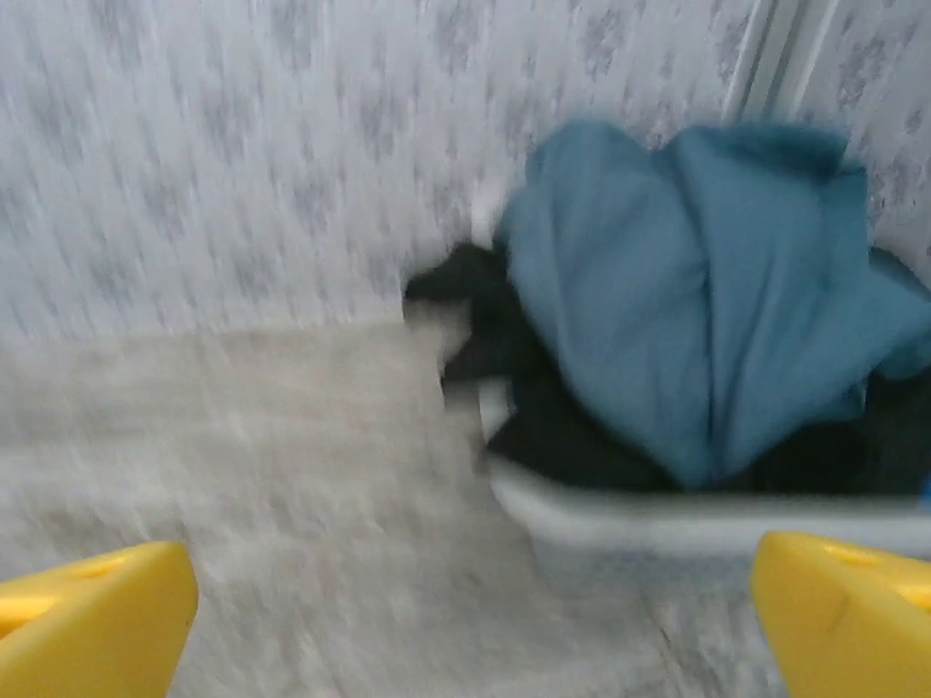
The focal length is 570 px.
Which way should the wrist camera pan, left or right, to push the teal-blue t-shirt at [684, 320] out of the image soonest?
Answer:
left
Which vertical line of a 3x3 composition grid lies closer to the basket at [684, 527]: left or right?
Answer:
right
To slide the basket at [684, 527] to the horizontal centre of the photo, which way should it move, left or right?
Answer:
left
